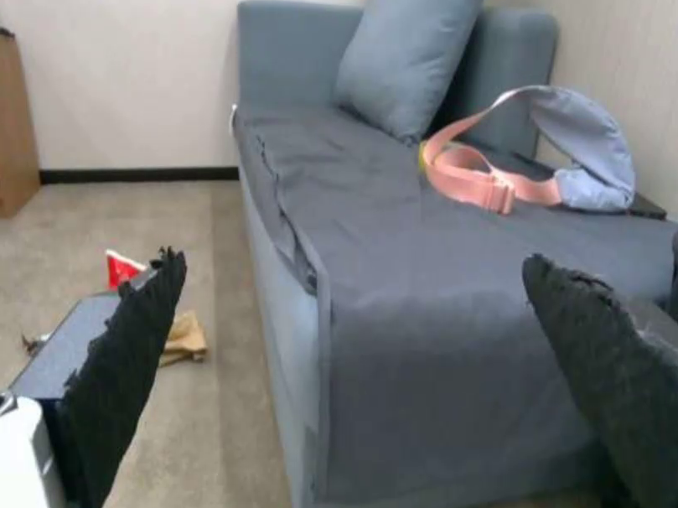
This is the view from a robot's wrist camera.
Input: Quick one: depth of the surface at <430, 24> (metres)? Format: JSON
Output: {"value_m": 1.160}
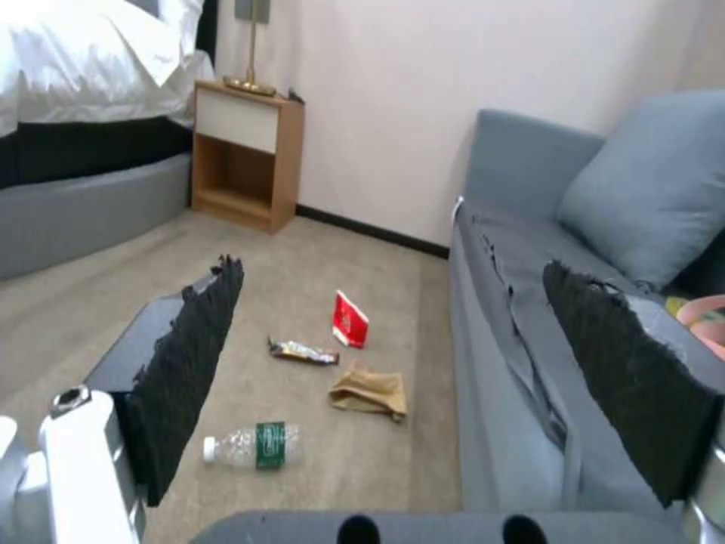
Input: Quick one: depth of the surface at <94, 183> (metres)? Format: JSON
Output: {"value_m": 1.165}
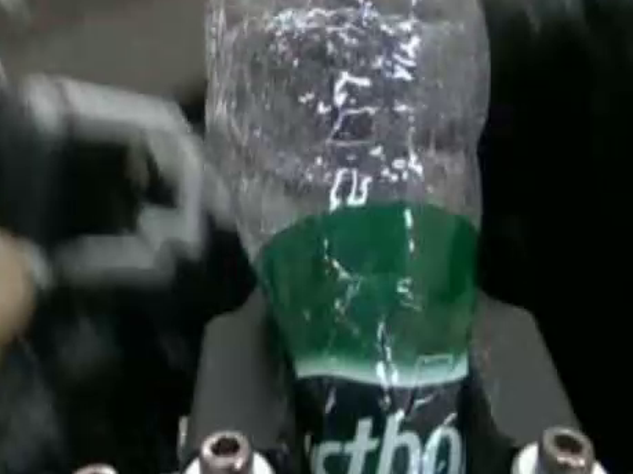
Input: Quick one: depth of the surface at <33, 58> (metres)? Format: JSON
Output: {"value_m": 0.735}
